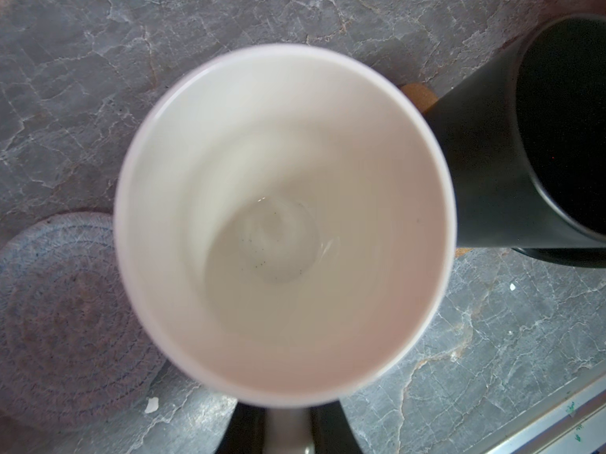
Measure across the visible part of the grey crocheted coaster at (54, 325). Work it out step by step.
True size ≈ 10.3 cm
Edge pixels: (19, 234), (91, 422)
Apparent size = √((91 - 19)² + (422 - 234)²) = 201 px
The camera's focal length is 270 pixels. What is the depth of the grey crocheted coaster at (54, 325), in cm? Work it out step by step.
Distance from the camera = focal length × true size / apparent size = 270 × 10.3 / 201 = 13.8 cm
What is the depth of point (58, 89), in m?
0.163
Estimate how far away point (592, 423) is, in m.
0.198
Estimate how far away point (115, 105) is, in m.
0.168
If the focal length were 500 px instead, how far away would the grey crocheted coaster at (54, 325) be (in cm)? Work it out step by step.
Distance from the camera = focal length × true size / apparent size = 500 × 10.3 / 201 = 25.6 cm
